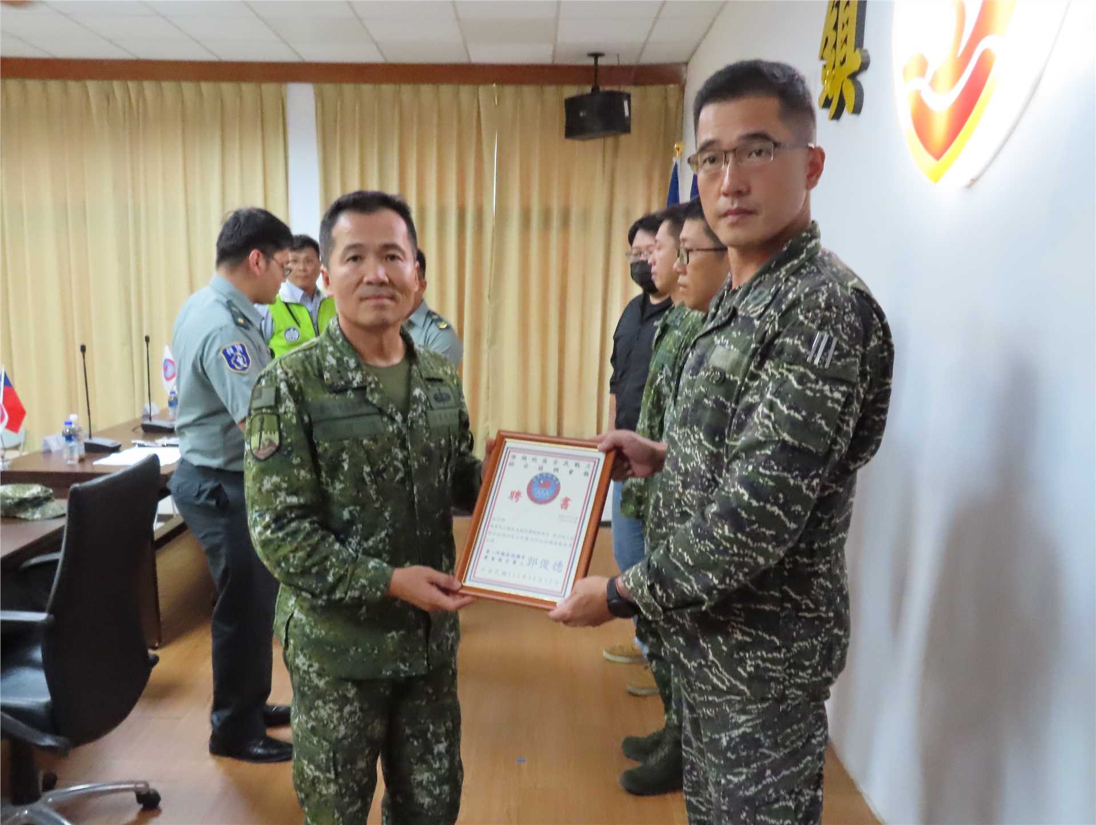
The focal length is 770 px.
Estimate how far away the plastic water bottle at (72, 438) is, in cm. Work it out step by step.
Opposite edges: (70, 414), (76, 463)
True span ≈ 19.2 cm
Apparent span = √((76 − 70)² + (463 − 414)²) = 49 px
Depth = focal length × true span ÷ apparent span = 770 × 19.2 ÷ 49 = 301.7 cm
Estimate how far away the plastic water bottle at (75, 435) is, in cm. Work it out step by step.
Opposite edges: (70, 414), (76, 462)
True span ≈ 19.5 cm
Apparent span = √((76 − 70)² + (462 − 414)²) = 48 px
Depth = focal length × true span ÷ apparent span = 770 × 19.5 ÷ 48 = 312.8 cm
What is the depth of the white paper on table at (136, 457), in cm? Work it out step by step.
Opposite edges: (95, 460), (179, 459)
True span ≈ 33.6 cm
Apparent span = √((179 − 95)² + (460 − 459)²) = 84 px
Depth = focal length × true span ÷ apparent span = 770 × 33.6 ÷ 84 = 308.0 cm
